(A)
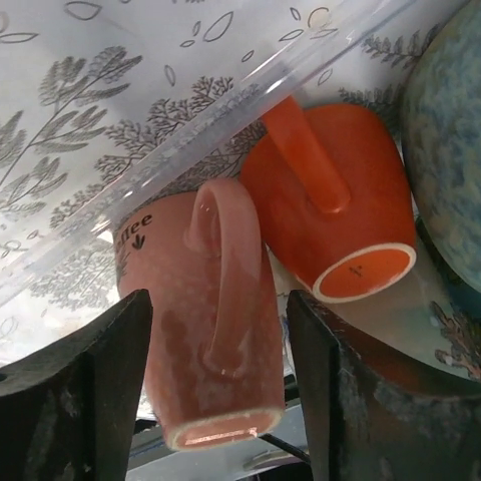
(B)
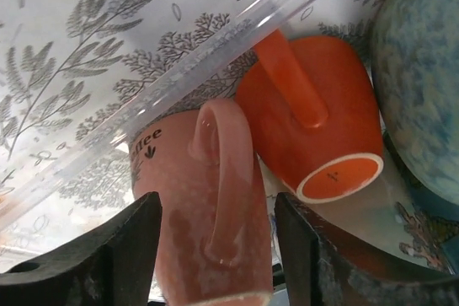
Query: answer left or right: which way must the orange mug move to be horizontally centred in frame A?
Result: left
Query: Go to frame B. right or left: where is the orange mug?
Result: right
